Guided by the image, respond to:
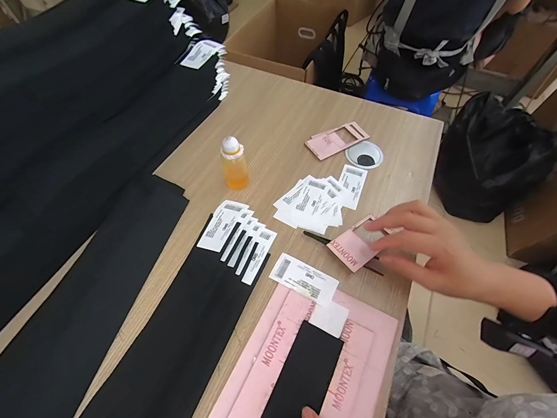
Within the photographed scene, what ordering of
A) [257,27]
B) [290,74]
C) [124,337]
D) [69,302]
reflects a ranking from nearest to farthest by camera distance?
[124,337], [69,302], [290,74], [257,27]

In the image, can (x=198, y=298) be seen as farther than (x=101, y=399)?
Yes

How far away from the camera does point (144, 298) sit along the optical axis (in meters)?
0.326

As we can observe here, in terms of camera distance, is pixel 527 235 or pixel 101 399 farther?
pixel 527 235

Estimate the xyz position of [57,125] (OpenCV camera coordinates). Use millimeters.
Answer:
(-320, -121, 373)

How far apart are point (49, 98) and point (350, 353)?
52.1 centimetres

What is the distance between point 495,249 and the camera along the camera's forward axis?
3.844ft

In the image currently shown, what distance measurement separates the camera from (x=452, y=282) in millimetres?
277

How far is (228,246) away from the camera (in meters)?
0.338

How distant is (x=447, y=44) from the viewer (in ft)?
2.721

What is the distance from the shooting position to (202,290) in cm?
31.2

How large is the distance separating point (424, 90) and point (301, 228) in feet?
2.987

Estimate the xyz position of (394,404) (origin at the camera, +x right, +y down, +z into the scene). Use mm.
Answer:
(181, 306, 402)

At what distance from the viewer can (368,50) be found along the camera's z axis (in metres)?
0.976

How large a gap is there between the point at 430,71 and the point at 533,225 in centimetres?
79.6

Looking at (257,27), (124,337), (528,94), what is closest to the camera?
(124,337)

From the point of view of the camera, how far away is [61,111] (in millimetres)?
375

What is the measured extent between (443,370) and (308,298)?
1.009ft

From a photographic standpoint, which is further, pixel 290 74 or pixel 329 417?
pixel 290 74

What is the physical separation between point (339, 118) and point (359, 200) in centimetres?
19.4

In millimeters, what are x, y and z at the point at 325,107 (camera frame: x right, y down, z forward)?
(96, -207, 522)

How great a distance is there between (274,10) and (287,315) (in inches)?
63.88

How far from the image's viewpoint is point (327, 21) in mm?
1329
